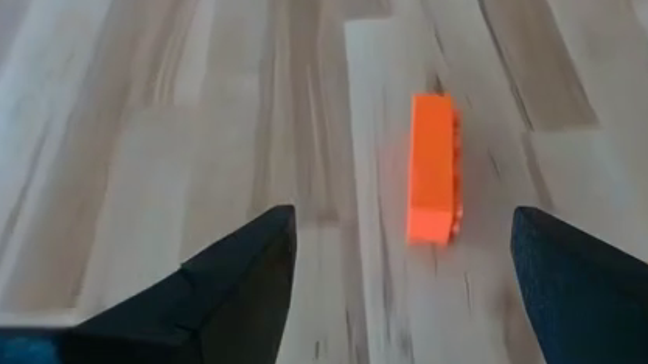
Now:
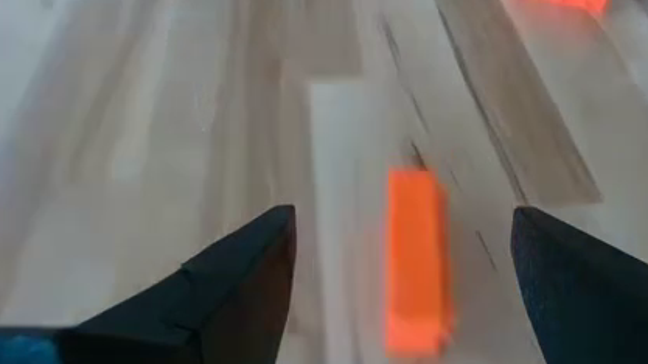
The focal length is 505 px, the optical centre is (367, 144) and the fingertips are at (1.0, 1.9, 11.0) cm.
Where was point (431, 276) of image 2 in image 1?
[444, 180]
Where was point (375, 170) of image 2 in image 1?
[401, 95]
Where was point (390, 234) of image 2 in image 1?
[412, 145]
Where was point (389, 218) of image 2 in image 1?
[411, 132]
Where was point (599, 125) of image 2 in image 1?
[602, 59]
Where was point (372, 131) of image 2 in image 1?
[399, 62]
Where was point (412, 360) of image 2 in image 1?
[428, 246]
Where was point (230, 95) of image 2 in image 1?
[275, 33]
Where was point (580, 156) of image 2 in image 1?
[582, 87]
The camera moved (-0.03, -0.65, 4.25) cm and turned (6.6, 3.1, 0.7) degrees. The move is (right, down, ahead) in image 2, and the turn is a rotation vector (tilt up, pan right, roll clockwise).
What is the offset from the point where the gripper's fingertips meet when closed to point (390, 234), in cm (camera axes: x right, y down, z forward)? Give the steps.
Same point in image 1: (412, 145)
Lens distortion: small
Corrected for the turn = (412, 145) rotated by (-6.6, -3.1, -0.7) degrees = (385, 203)
Parallax in y = 203 - 234 = -31 px
Pixels from centre = 203 - 144 = 59 px
Depth = (focal length * move down - pixels from centre * move ahead) / parallax = (505 * (-0.65) - 59 * 4.25) / (-31) = (-328.25 - 250.75) / (-31) = -579 / (-31) = 18.7 cm
Right of the camera = (x - centre x) * depth / focal length = (390 - 367) * 18.7 / 505 = 0.9 cm
Down from the camera = (y - centre y) * depth / focal length = (234 - 144) * 18.7 / 505 = 3.3 cm
Offset = (right, down, depth) - fingertips = (0.9, 3.3, 18.7) - (1.0, 1.9, 11.0) = (-0.1, 1.4, 7.7) cm
Between the fingers? no
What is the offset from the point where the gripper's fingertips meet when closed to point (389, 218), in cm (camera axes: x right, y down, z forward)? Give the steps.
Same point in image 1: (411, 132)
Lens distortion: small
Corrected for the turn = (411, 132) rotated by (-6.6, -3.1, -0.7) degrees = (384, 190)
Parallax in y = 190 - 218 = -28 px
Pixels from centre = 190 - 144 = 46 px
Depth = (focal length * move down - pixels from centre * move ahead) / parallax = (505 * (-0.65) - 46 * 4.25) / (-28) = (-328.25 - 195.5) / (-28) = -523.75 / (-28) = 18.7 cm
Right of the camera = (x - centre x) * depth / focal length = (389 - 367) * 18.7 / 505 = 0.8 cm
Down from the camera = (y - centre y) * depth / focal length = (218 - 144) * 18.7 / 505 = 2.7 cm
Offset = (right, down, depth) - fingertips = (0.8, 2.7, 18.7) - (1.0, 1.9, 11.0) = (-0.2, 0.8, 7.7) cm
Between the fingers? no
